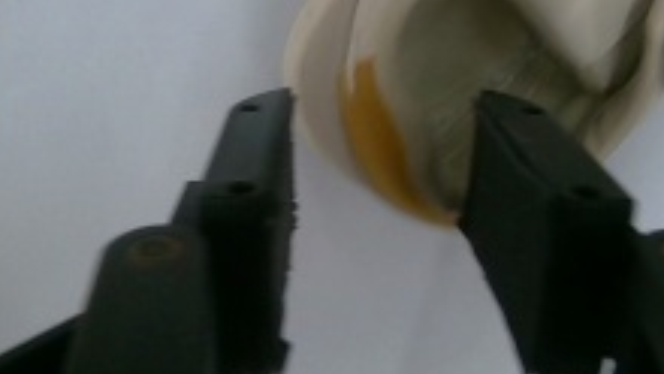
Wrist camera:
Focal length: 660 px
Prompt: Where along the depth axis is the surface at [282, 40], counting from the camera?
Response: about 16 centimetres

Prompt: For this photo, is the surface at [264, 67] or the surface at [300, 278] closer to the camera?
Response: the surface at [264, 67]

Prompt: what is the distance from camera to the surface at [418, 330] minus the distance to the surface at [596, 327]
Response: about 13 centimetres

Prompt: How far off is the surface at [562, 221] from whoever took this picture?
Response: about 7 centimetres

